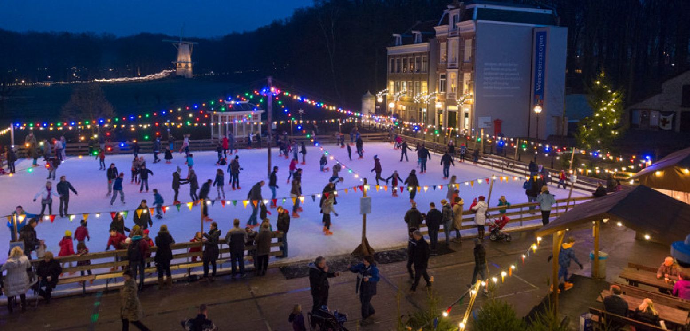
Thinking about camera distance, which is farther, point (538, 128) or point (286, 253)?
point (538, 128)

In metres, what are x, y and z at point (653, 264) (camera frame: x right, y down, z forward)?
(6.77, 2.17, 11.80)

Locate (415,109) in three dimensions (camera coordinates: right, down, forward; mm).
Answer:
(5851, -4648, 44938)

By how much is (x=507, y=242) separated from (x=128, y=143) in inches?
966

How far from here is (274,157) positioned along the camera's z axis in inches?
1164

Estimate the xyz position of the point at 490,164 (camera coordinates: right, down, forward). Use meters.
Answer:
(7.12, -0.03, 26.41)

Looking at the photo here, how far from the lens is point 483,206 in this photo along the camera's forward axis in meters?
13.4

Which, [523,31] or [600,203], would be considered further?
[523,31]

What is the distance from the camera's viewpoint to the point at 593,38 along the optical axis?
150 feet

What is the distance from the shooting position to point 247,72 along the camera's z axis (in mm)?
72688

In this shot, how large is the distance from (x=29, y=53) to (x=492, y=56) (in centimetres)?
6742

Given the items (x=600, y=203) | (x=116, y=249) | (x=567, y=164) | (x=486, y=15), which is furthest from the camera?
(x=486, y=15)

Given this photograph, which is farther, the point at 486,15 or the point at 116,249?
the point at 486,15

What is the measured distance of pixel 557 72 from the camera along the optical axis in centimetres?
3597

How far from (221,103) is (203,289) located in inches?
1021

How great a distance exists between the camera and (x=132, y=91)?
6494 centimetres

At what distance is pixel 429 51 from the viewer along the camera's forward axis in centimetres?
4234

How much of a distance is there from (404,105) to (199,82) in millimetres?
37118

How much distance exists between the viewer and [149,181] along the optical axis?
72.5ft

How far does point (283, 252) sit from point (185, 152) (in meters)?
18.2

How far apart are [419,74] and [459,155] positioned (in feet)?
53.4

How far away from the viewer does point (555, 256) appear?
826 cm

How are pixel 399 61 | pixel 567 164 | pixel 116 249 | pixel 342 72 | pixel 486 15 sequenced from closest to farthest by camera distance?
pixel 116 249, pixel 567 164, pixel 486 15, pixel 399 61, pixel 342 72
